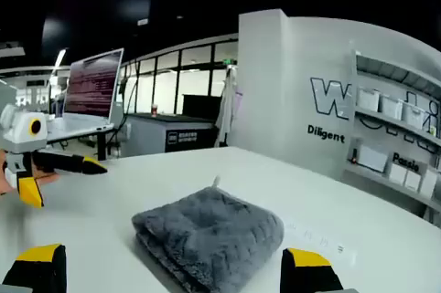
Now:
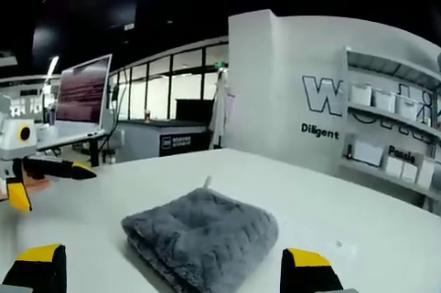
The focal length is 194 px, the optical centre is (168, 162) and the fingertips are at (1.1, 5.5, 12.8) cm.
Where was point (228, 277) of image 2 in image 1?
[235, 277]
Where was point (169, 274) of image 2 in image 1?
[179, 272]
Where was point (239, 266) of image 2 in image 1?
[245, 267]
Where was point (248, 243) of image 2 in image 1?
[255, 244]
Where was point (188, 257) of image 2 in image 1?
[198, 256]
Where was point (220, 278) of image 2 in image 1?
[228, 278]
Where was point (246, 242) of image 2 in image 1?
[253, 243]
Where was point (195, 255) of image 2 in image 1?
[205, 254]
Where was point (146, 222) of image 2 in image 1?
[157, 220]
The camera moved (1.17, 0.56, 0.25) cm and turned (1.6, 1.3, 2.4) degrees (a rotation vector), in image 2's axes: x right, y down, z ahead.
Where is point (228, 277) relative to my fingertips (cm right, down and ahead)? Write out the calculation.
Match in image 1: (235, 277)
Lens distortion: too large to triangulate
Depth by eye ≈ 16.3 cm
Right of the camera ≈ 6.0 cm
Down from the camera ≈ 11.6 cm
Offset = (right, down, depth) - fingertips = (6.0, 11.6, 16.3) - (1.1, 5.5, 12.8) = (4.9, 6.1, 3.5) cm
Is that point where the fingertips would close? no
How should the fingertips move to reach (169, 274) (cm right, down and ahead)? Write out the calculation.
Match in image 1: (179, 272)
Lens distortion: too large to triangulate
Depth by eye ≈ 18.6 cm
Right of the camera ≈ 0.1 cm
Down from the camera ≈ 12.2 cm
Offset = (right, down, depth) - fingertips = (0.1, 12.2, 18.6) - (1.1, 5.5, 12.8) = (-1.0, 6.7, 5.8) cm
Is that point where the fingertips would close? no
